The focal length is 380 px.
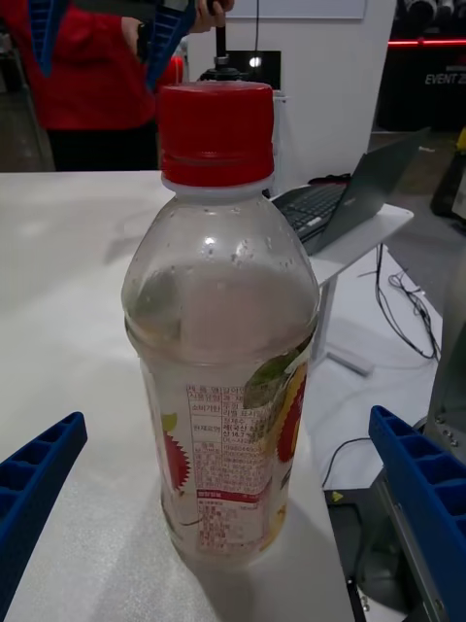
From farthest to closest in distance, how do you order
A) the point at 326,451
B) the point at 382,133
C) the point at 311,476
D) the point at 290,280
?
the point at 382,133 → the point at 326,451 → the point at 311,476 → the point at 290,280

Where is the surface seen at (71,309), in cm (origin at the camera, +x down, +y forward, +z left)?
(-0.4, 38.8, 16.3)

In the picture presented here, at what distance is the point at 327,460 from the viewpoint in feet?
3.83

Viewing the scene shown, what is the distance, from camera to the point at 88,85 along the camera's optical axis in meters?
1.07

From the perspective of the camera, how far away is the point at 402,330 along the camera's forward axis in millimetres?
1685

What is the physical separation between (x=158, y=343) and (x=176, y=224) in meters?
0.04

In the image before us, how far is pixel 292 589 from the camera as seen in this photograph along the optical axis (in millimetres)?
187

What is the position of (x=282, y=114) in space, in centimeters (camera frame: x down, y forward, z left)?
(-127.6, 243.5, -32.3)

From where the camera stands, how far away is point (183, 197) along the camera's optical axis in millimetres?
106

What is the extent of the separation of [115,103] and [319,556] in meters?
1.25

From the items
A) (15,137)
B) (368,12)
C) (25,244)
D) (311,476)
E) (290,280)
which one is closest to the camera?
(290,280)

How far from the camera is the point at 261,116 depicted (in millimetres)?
95

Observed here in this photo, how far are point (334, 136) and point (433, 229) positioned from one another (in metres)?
0.94

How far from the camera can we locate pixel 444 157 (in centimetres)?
392.2

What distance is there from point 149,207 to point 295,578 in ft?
1.83

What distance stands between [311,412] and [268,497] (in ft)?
4.00

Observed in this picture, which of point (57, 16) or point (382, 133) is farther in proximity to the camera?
point (382, 133)

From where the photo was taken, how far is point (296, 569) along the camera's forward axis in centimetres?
19.4

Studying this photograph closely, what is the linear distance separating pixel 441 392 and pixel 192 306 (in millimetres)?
292

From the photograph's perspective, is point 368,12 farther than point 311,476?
Yes

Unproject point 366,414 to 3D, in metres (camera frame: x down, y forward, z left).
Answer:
(0.350, 1.312, -0.465)

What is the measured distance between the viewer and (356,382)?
4.725ft

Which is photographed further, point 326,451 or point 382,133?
point 382,133
